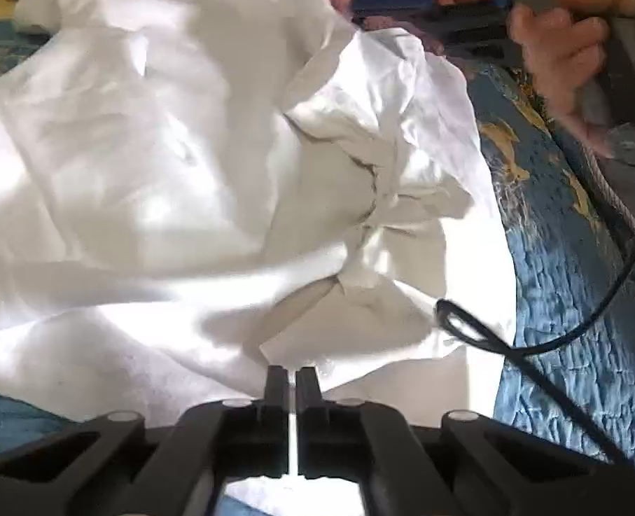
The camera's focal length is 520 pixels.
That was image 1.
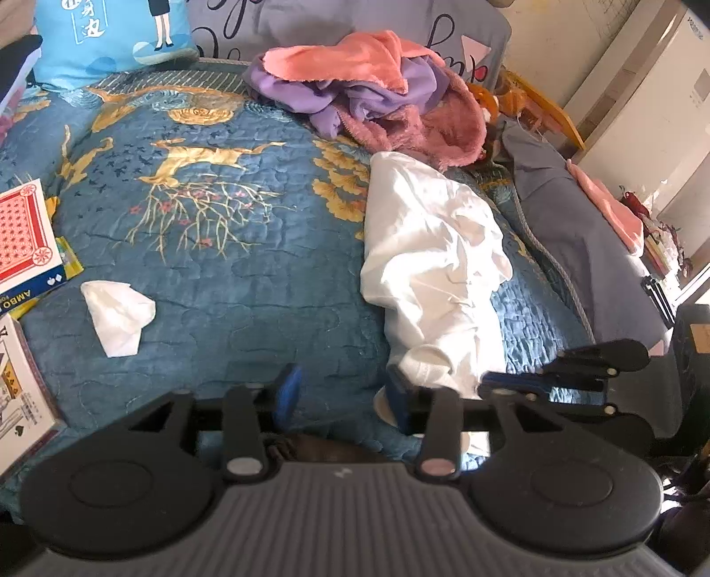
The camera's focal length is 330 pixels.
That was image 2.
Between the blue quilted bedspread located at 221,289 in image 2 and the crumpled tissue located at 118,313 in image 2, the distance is 3.2 inches.
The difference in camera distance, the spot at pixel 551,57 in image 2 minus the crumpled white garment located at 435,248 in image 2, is 19.4 inches.
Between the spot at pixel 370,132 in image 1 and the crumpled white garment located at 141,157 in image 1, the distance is 5.7 inches.
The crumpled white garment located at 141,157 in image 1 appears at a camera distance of 8.1 inches.
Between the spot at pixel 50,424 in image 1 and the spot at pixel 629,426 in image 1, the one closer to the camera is the spot at pixel 50,424 in image 1.
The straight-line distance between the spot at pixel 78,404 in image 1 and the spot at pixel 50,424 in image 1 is 0.7 inches.
